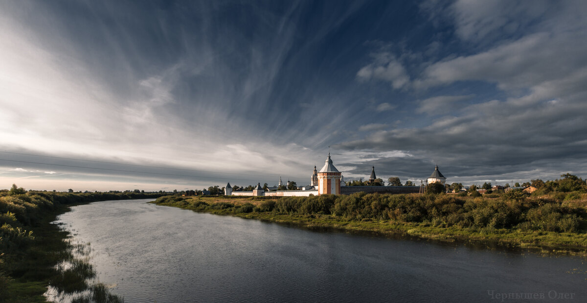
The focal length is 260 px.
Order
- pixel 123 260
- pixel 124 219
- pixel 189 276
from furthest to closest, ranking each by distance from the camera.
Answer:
pixel 124 219 > pixel 123 260 > pixel 189 276

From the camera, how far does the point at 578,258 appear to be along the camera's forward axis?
17.6 m

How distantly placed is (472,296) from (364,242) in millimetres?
12517

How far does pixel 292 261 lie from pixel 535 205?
26.0 m

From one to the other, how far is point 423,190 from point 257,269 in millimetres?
59129

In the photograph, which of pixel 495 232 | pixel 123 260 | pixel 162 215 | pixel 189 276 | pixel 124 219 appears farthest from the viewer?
pixel 162 215

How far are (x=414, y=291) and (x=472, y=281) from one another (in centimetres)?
384

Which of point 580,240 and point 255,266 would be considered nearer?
point 255,266

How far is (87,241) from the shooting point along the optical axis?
2411 cm

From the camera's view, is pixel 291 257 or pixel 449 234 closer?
pixel 291 257

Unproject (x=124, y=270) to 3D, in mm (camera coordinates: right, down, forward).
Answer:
(-10129, 7132, 15820)

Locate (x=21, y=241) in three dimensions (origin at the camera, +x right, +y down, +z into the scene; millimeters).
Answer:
(-17400, 5722, 16922)

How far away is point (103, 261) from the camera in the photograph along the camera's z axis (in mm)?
17609

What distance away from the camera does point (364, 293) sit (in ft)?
41.7

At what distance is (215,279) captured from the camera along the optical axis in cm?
1466

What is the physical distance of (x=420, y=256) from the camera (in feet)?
62.9

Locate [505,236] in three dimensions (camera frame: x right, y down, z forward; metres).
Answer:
(19.24, 7.72, 24.02)

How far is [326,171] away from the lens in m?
61.5

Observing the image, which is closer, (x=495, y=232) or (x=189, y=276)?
(x=189, y=276)

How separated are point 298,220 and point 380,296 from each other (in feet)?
94.7

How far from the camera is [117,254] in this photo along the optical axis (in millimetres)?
19609

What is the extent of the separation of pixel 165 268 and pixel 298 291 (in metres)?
9.12

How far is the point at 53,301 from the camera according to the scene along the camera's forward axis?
10.8 m
